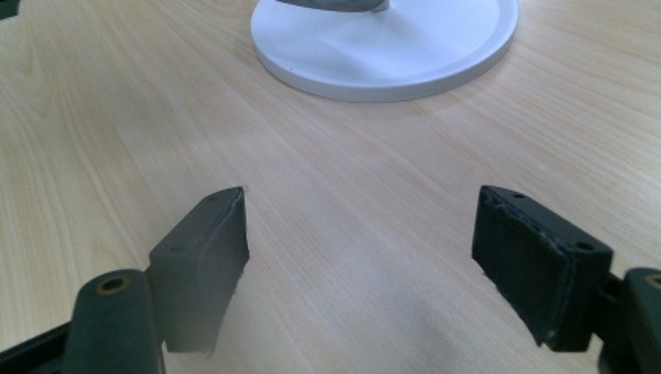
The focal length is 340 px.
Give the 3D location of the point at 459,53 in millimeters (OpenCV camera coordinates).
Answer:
(86, -89, 225)

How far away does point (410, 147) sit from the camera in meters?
0.20

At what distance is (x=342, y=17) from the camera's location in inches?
10.56

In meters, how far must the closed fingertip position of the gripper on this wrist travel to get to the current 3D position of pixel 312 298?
0.06

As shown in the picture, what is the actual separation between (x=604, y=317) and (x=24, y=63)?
0.42 m

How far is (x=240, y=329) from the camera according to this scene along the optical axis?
0.478 ft

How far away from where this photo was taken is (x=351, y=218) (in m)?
0.17

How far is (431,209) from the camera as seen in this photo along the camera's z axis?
0.17 m

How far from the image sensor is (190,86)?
0.25m

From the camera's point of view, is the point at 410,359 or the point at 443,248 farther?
the point at 443,248

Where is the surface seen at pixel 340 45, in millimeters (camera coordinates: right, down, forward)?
(8, -102, 246)

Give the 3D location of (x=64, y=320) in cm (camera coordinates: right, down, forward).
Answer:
(-12.3, 6.2, 15.6)

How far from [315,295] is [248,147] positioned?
10.3cm

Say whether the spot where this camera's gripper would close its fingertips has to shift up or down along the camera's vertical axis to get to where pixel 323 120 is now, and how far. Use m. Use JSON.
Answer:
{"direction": "up", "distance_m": 0.049}

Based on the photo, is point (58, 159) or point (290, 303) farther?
point (58, 159)

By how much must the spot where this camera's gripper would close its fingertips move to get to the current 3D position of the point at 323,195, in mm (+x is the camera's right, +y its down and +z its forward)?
(-12, -2, 70)

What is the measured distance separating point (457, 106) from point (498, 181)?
5.9 cm

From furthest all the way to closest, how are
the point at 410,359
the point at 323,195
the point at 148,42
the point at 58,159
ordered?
1. the point at 148,42
2. the point at 58,159
3. the point at 323,195
4. the point at 410,359

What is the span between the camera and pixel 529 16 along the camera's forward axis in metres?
0.26

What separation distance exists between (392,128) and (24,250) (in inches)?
8.46

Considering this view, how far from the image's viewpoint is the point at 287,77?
9.29 inches

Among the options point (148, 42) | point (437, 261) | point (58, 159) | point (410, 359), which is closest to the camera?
point (410, 359)

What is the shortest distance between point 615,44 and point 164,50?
34.2 centimetres

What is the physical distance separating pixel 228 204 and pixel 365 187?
106mm

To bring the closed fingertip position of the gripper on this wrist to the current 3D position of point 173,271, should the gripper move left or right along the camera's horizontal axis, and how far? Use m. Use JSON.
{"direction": "left", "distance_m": 0.039}

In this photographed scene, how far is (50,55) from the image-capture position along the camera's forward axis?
0.30 metres

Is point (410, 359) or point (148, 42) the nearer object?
point (410, 359)
